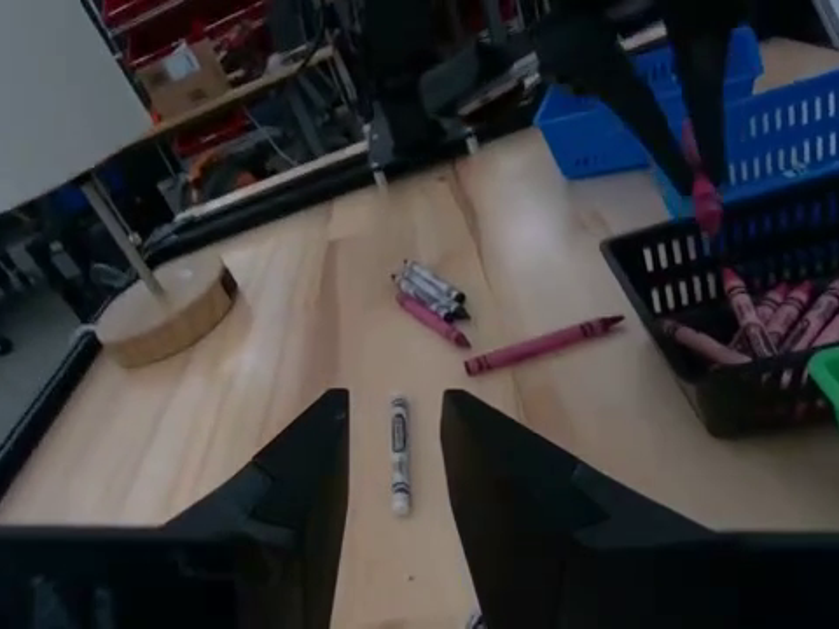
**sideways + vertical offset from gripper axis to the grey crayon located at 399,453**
The gripper should go 0.6 in right and 4.5 in down.

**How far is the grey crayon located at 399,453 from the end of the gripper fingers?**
7.9 in in a straight line.

